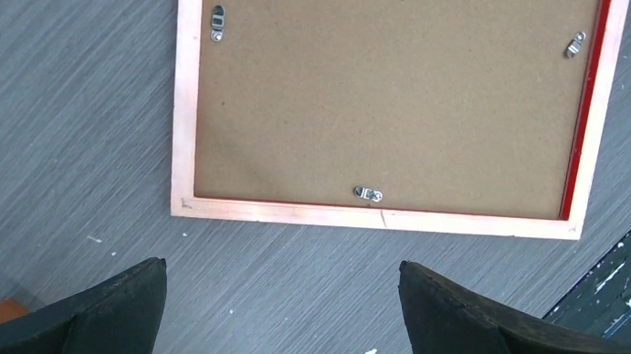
From the fingertips, the distance to the small metal clip located at column 574, row 46 comes to 327 millimeters.
